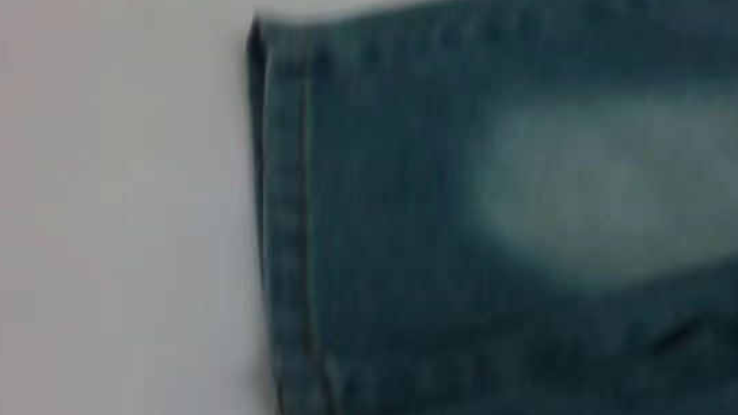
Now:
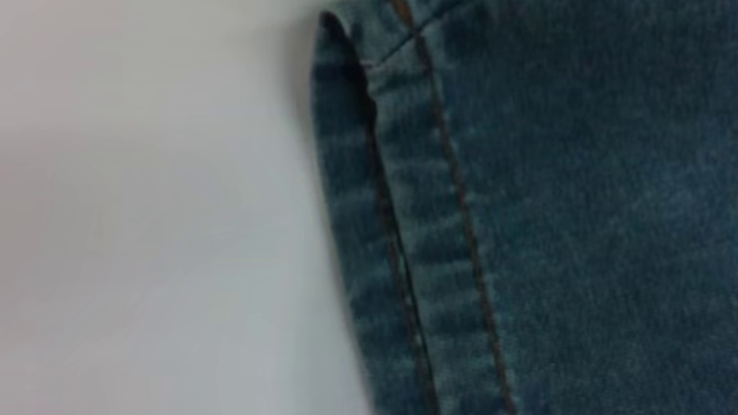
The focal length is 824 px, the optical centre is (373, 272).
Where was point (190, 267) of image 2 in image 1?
out of view
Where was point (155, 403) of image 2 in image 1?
out of view
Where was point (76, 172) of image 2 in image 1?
out of view
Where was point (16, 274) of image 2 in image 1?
out of view
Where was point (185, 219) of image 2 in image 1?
out of view
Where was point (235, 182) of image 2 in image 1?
out of view
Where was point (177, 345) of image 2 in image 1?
out of view
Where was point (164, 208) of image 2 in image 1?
out of view
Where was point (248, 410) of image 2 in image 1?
out of view
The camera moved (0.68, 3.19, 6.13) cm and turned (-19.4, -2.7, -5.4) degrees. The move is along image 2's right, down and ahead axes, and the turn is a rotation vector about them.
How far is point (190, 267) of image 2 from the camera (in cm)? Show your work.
In image 1: out of view, so can't triangulate
Depth by eye ~ 20.7 cm
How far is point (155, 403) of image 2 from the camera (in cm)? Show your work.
In image 1: out of view, so can't triangulate
Depth by eye ~ 20.2 cm
